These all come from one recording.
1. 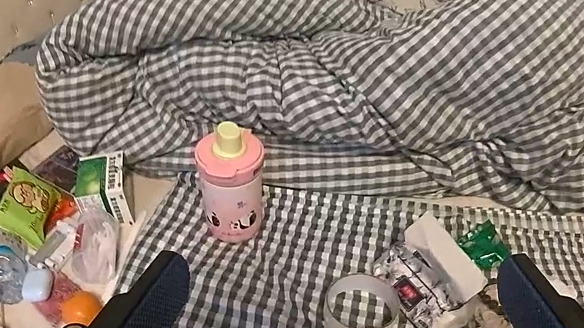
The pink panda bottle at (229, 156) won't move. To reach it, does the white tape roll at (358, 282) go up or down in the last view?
up
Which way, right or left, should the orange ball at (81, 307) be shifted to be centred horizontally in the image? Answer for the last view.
right
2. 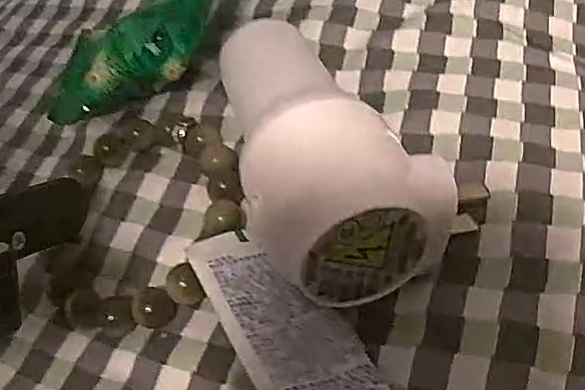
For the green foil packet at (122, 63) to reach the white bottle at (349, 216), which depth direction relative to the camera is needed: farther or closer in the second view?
closer
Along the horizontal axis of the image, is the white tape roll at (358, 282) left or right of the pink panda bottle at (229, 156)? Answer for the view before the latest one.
right
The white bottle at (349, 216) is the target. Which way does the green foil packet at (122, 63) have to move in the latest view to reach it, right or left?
right
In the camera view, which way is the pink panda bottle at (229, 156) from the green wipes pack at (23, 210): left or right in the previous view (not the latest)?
right
